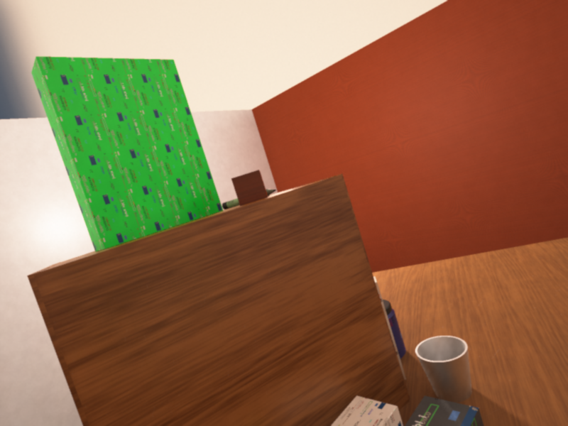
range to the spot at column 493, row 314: 0.793 m
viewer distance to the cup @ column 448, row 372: 0.556 m
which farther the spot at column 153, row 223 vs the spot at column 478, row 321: The spot at column 478, row 321
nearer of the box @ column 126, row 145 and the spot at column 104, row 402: The spot at column 104, row 402
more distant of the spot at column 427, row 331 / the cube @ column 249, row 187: The spot at column 427, row 331
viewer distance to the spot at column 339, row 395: 0.539 m
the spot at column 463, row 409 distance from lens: 0.512 m
